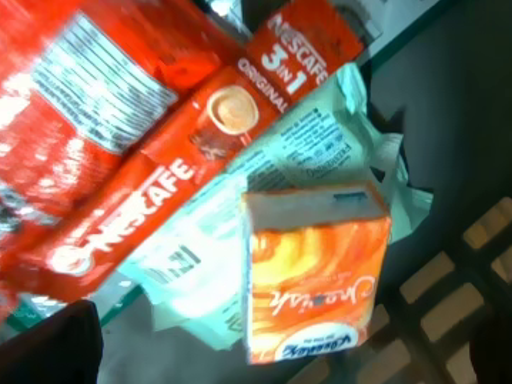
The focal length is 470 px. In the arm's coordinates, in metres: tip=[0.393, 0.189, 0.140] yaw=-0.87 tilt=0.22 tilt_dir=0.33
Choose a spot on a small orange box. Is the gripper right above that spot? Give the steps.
Small orange box: at (320, 227)
Spot straight below the gripper: (266, 212)
Gap right in the picture ≈ 0.017 m
Gap up in the picture ≈ -0.004 m
Picture right, in the arm's axes = (cos(yaw), sin(yaw)) = (cos(-0.87), sin(-0.87)) = (0.645, -0.764)
Picture up, in the arm's axes = (-sin(yaw), cos(yaw)) = (0.764, 0.645)
Move = gap right · picture right + gap up · picture up = 0.017 · (0.645, -0.764) + (-0.004) · (0.764, 0.645) = (0.008, -0.016) m
New position = tip + move = (0.393, 0.189) + (0.008, -0.016) = (0.401, 0.173) m
Length of the move = √(0.008² + (-0.016)²) = 0.018 m
Lined up (within 0.02 m)? 0.018 < 0.02, so yes
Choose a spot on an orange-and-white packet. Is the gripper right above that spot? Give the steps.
Orange-and-white packet: at (304, 43)
Spot straight below the gripper: (266, 212)
Gap right in the picture ≈ 0.014 m
Gap up in the picture ≈ 0.056 m
Picture right, in the arm's axes = (cos(yaw), sin(yaw)) = (cos(-0.87), sin(-0.87)) = (0.645, -0.764)
Picture up, in the arm's axes = (-sin(yaw), cos(yaw)) = (0.764, 0.645)
Move = gap right · picture right + gap up · picture up = 0.014 · (0.645, -0.764) + 0.056 · (0.764, 0.645) = (0.052, 0.025) m
New position = tip + move = (0.393, 0.189) + (0.052, 0.025) = (0.445, 0.214) m
Length of the move = √(0.052² + 0.025²) = 0.058 m
Lined up (within 0.02 m)? 0.058 ≥ 0.02, so no
